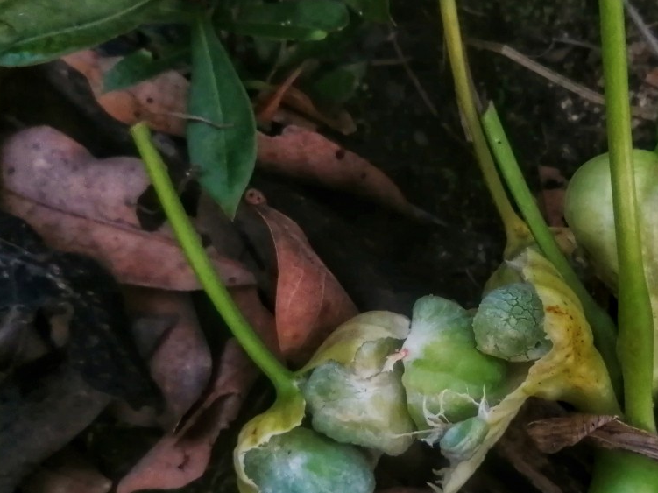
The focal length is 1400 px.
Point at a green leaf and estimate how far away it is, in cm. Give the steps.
Location: (220, 121)
Opposite edges: (205, 17), (232, 215)
Span in pixels = √((232 − 205)² + (215 − 17)²) = 200 px
Real span ≈ 4.3 cm
Distance = focal length × real span / span in pixels = 1400 × 4.3 / 200 = 30.1 cm
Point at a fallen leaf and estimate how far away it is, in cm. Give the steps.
Location: (273, 151)
Opposite edges: (65, 59), (415, 211)
Span in pixels = √((415 − 65)² + (211 − 59)²) = 382 px
Real span ≈ 8.9 cm
Distance = focal length × real span / span in pixels = 1400 × 8.9 / 382 = 32.6 cm
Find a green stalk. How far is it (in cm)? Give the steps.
Location: (548, 242)
Opposite edges: (484, 116), (620, 384)
Span in pixels = √((620 − 484)² + (384 − 116)²) = 301 px
Real span ≈ 6.8 cm
Distance = focal length × real span / span in pixels = 1400 × 6.8 / 301 = 31.6 cm
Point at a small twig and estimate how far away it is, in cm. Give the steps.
Location: (551, 74)
Opposite edges: (467, 38), (654, 119)
Span in pixels = √((654 − 467)² + (119 − 38)²) = 204 px
Real span ≈ 5.2 cm
Distance = focal length × real span / span in pixels = 1400 × 5.2 / 204 = 35.7 cm
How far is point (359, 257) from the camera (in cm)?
33.1
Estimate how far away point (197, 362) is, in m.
0.32
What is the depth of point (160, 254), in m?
0.32
